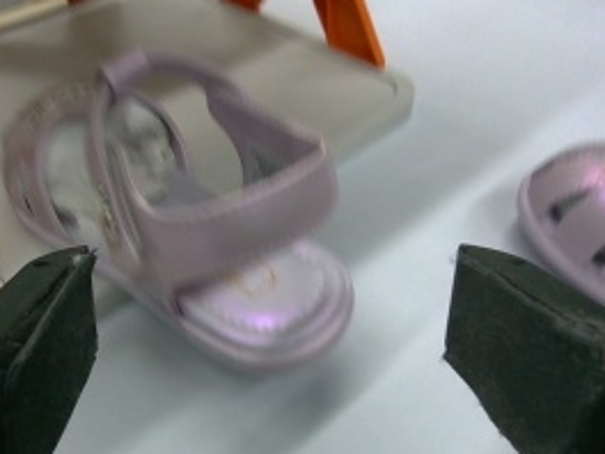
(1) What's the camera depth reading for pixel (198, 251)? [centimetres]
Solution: 13.6
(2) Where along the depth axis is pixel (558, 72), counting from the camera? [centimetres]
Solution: 32.7
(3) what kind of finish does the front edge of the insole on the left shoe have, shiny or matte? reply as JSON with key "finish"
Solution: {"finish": "shiny"}
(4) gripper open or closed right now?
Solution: The gripper is open, with a wide gap between its two dark fingers.
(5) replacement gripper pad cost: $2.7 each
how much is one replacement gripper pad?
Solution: $2.7 each
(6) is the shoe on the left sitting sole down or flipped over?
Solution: It's sitting sole down, with one side resting by the beige board.
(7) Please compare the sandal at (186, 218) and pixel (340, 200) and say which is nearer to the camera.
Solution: sandal at (186, 218)
